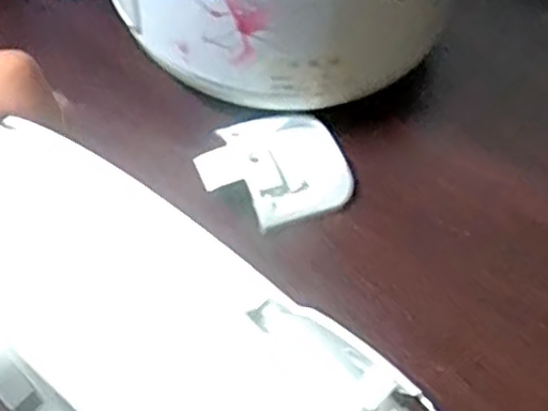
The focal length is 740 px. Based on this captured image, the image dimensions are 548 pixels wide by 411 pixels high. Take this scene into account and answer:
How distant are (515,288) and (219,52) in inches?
7.88

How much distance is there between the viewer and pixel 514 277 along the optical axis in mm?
397

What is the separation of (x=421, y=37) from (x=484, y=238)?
11.7 cm

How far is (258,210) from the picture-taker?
1.287ft

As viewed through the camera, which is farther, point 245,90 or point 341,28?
point 245,90

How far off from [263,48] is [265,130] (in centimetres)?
5.5

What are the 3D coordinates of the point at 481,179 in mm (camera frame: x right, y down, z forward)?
(118, -15, 429)

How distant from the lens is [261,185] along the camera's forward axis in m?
0.397

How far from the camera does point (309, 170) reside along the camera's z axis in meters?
0.410

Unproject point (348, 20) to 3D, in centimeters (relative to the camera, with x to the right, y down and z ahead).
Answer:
(3.7, -9.1, 37.1)

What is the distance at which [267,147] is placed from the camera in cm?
40.9

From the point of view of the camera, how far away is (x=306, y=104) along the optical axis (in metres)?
0.417

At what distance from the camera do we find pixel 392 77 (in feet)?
1.446

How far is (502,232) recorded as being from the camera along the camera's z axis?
16.19 inches

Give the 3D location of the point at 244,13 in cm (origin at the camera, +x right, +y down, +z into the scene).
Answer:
(-1.5, -9.5, 36.9)

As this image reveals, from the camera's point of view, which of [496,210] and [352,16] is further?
[496,210]

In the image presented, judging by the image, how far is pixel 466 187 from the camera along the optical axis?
0.424 meters

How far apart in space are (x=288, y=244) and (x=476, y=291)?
0.102 meters

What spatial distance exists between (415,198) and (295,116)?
3.31 inches

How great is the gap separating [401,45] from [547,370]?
0.612 feet
